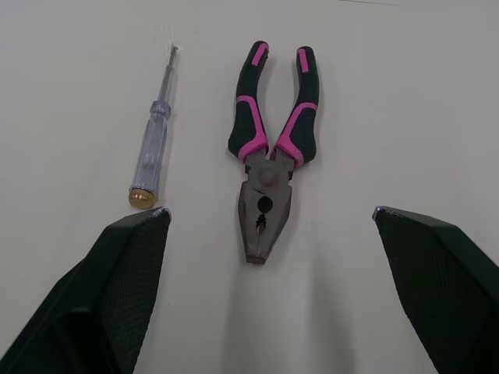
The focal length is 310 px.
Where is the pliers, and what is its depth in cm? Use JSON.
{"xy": [263, 206], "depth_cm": 15.2}
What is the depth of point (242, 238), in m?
0.146
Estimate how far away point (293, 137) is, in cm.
16.7
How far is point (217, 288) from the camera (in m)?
0.142
